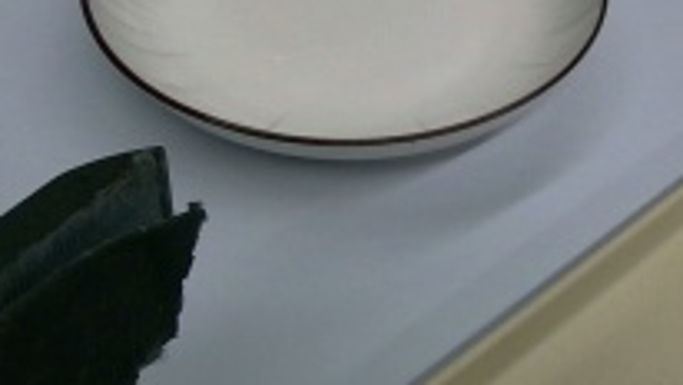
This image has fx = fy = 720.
* **the point at (303, 356) camera range:** 19.8 cm
* **viewer distance to the point at (210, 87):** 25.5 cm
* **the point at (588, 370) depth:** 18.8 cm
* **farther-by the point at (343, 283) vs the point at (14, 260):** 14.3 cm
* **the point at (528, 350) range from camera:** 19.1 cm
